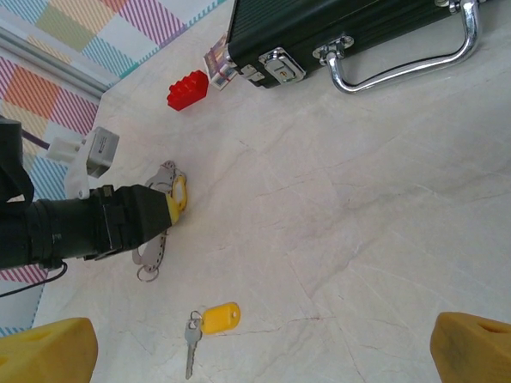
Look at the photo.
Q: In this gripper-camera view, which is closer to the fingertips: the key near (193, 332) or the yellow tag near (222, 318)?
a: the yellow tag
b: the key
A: a
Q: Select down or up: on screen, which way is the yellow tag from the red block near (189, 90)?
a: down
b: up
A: a
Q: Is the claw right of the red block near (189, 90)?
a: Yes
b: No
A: a
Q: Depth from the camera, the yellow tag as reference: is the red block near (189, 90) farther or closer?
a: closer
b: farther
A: b
